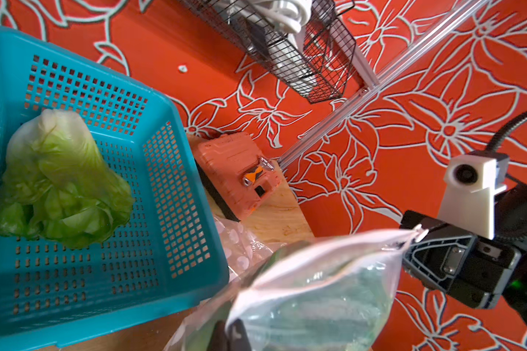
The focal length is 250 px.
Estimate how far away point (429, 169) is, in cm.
69.2
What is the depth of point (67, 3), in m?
0.359
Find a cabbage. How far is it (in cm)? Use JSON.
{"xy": [64, 198], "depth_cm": 25.7}
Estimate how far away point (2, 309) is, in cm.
24.6
